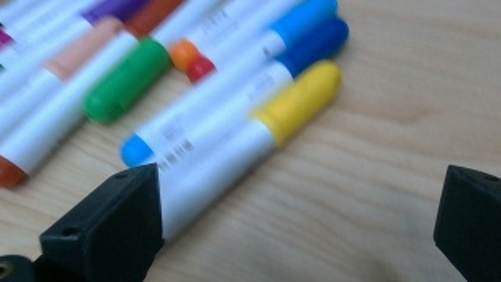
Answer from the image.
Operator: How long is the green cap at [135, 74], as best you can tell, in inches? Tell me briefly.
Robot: 1.9 inches.
